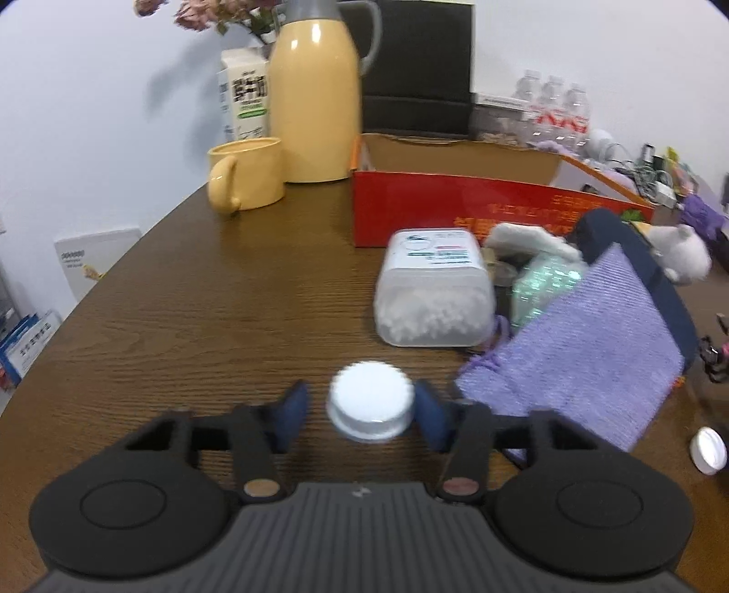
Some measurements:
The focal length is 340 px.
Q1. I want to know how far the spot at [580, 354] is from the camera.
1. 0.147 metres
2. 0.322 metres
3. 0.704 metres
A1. 1

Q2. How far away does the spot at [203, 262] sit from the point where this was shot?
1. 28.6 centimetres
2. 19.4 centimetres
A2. 1

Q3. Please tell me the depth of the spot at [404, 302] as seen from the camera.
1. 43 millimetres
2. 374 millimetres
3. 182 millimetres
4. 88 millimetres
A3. 3

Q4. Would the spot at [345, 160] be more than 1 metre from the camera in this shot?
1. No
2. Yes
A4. 1

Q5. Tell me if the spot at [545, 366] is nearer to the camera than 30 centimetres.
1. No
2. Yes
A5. 2

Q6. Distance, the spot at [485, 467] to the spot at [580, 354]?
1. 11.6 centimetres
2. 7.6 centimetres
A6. 1

